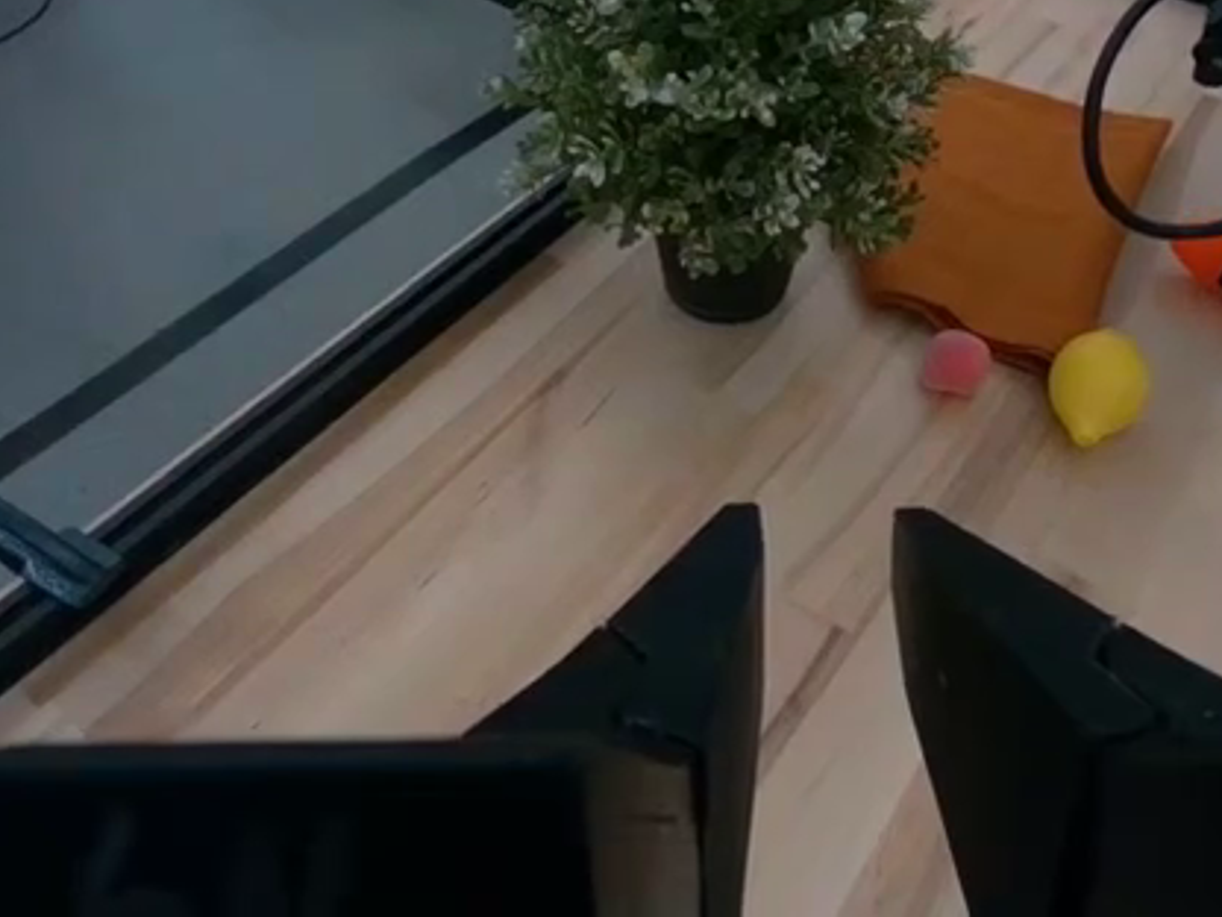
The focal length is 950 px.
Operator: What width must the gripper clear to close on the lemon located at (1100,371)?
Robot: 4.3 centimetres
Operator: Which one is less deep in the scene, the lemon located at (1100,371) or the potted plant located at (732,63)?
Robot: The potted plant
